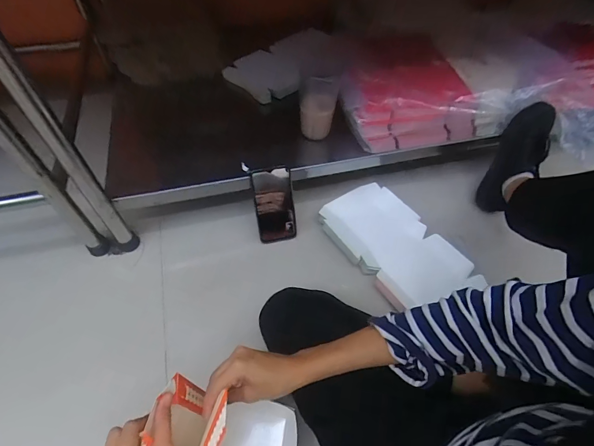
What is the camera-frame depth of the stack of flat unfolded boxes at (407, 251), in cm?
69.4
